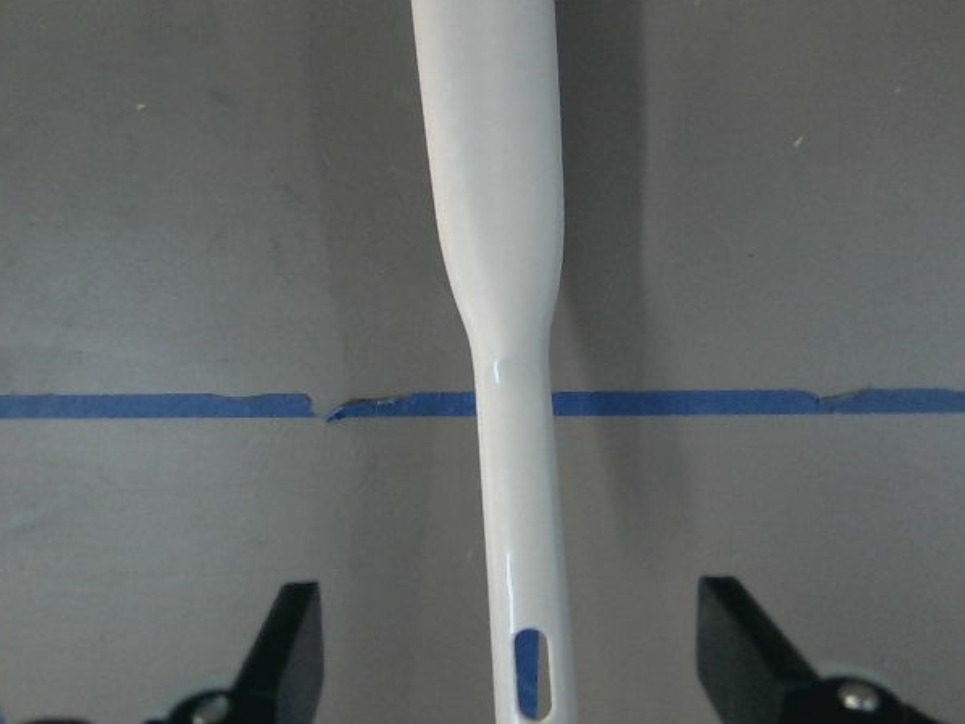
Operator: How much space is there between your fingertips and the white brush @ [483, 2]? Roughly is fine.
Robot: 15cm.
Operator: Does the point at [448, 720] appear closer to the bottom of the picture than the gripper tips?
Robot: Yes.
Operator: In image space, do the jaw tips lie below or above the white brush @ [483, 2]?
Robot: Below.
